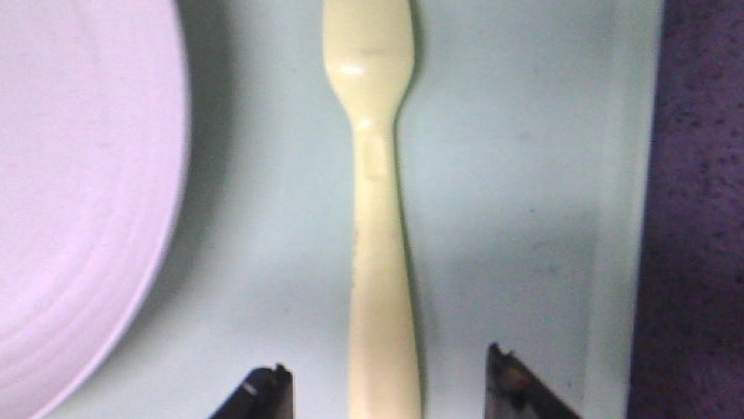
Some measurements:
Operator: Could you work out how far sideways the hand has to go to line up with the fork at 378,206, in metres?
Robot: left by 0.002 m
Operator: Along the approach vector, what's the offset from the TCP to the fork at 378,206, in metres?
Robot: approx. 0.078 m
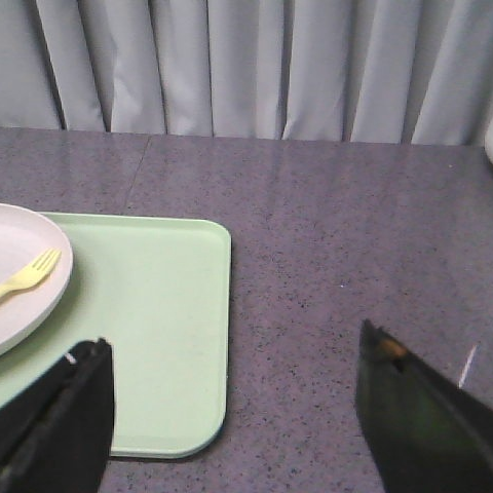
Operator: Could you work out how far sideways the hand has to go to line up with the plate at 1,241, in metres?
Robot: left by 0.222 m
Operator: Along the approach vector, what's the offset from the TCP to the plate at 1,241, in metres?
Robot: approx. 0.364 m
